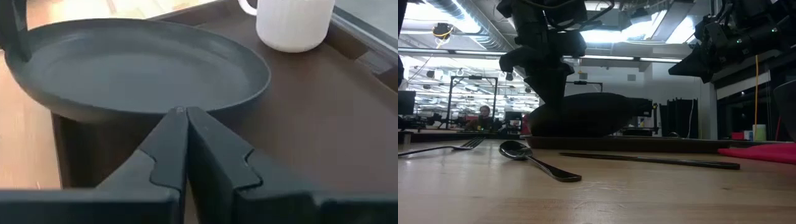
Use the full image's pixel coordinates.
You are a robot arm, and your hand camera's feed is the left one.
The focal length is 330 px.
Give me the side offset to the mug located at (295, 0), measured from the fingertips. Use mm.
right: 139 mm
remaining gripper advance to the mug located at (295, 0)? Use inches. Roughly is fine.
10 in
